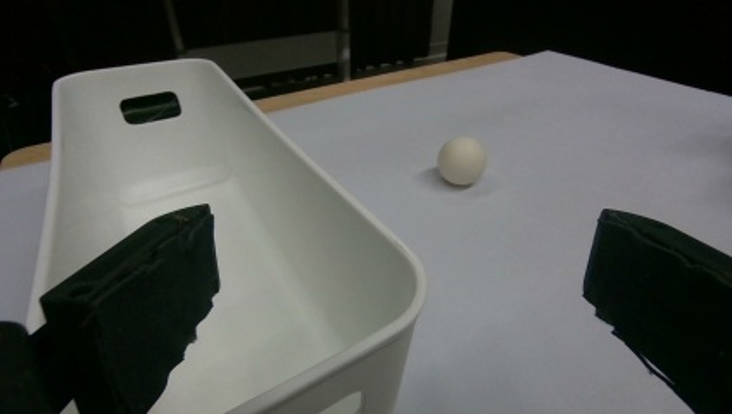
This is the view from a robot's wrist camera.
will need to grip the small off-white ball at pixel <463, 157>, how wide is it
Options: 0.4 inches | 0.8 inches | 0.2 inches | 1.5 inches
1.5 inches
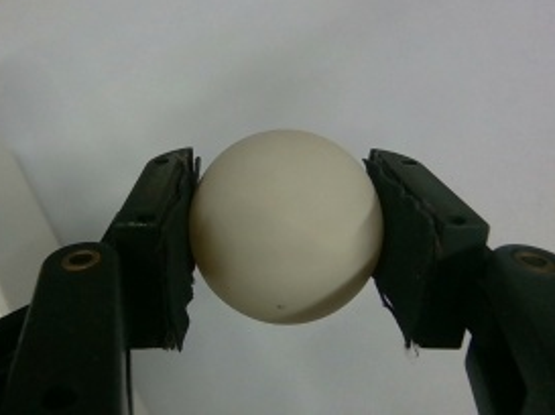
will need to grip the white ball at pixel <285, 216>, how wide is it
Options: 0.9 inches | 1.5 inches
1.5 inches
